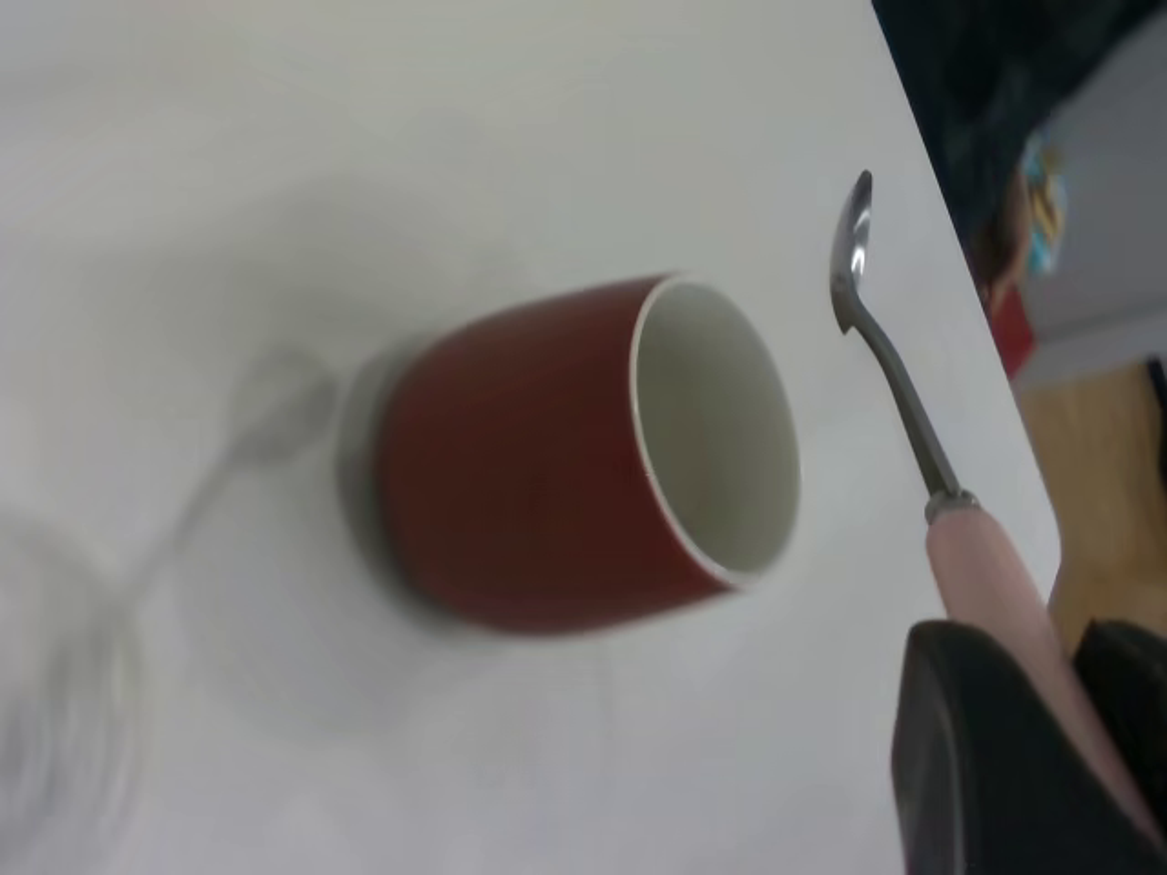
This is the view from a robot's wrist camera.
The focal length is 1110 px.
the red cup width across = 4 inches
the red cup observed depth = 10 inches
